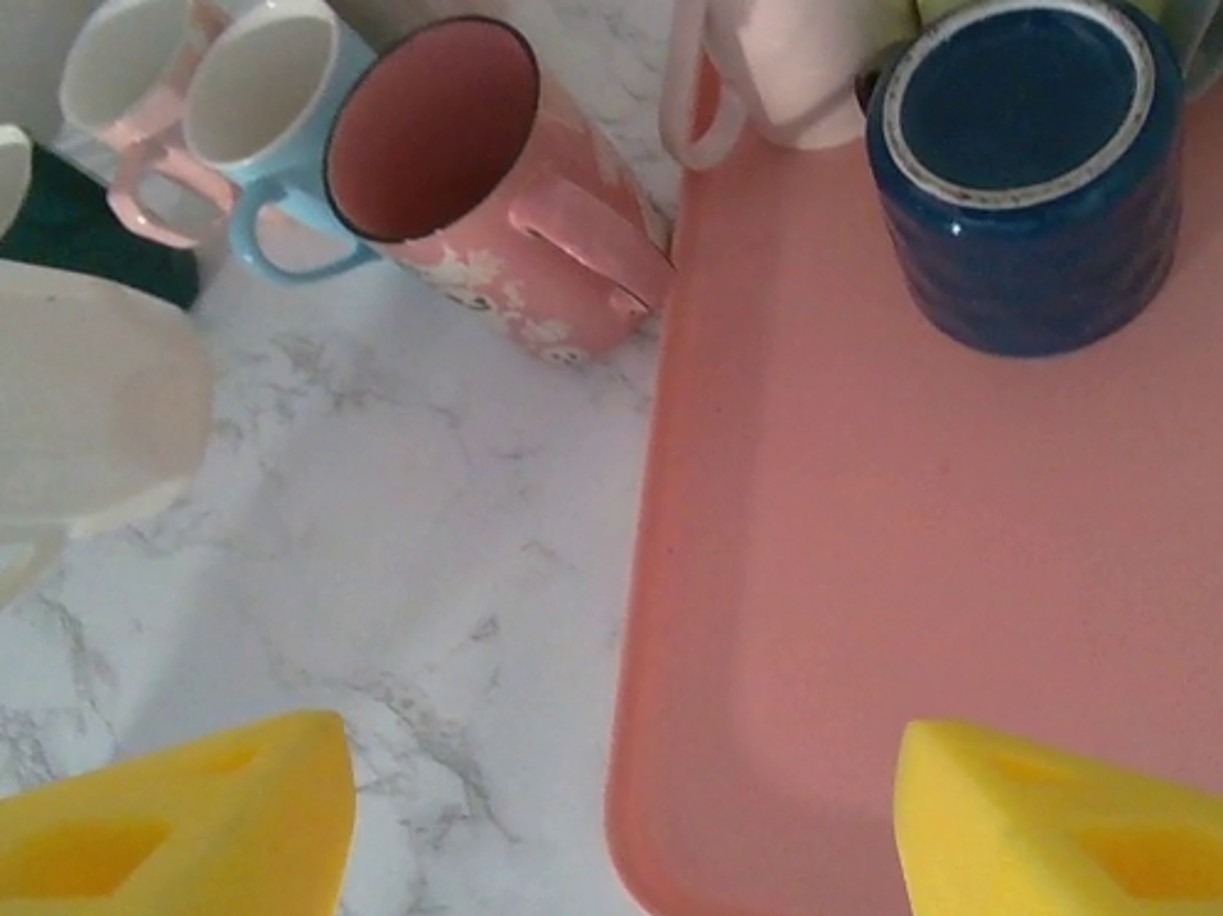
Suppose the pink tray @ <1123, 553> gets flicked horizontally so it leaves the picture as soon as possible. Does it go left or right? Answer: right
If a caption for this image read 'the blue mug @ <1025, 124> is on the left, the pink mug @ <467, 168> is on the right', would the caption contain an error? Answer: yes
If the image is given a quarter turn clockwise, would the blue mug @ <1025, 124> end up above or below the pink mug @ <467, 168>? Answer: below
